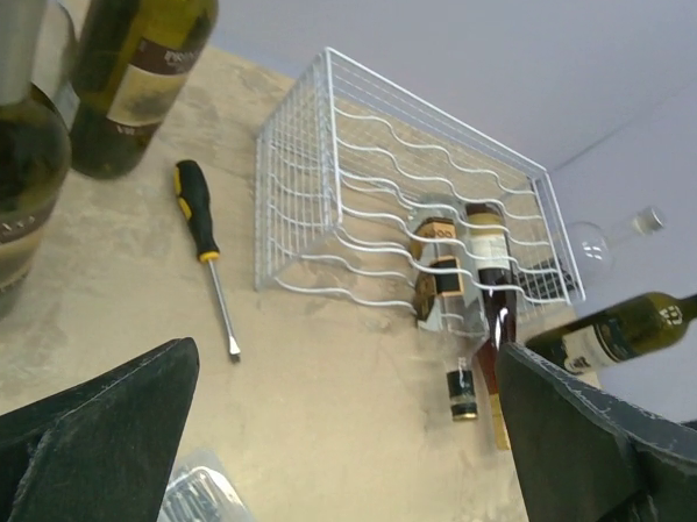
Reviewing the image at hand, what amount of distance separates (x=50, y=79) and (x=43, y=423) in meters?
0.327

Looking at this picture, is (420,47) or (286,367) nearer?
(286,367)

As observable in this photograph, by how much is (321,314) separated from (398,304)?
10.3cm

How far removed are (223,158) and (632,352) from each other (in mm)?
555

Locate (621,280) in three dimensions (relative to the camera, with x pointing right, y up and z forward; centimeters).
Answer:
(49.3, -3.6, 87.9)

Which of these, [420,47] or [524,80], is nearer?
[420,47]

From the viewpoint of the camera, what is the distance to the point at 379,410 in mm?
533

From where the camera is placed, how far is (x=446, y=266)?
0.587 meters

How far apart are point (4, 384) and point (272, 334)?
0.217m

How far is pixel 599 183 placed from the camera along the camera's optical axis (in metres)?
0.943

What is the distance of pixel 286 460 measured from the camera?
0.448 meters

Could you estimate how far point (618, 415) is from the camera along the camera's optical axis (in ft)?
0.282

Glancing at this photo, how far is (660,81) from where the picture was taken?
0.814 meters

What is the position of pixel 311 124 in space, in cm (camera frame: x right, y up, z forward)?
(-3.5, 12.8, 47.8)

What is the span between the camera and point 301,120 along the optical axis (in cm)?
49.7

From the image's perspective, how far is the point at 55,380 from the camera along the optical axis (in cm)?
37.0
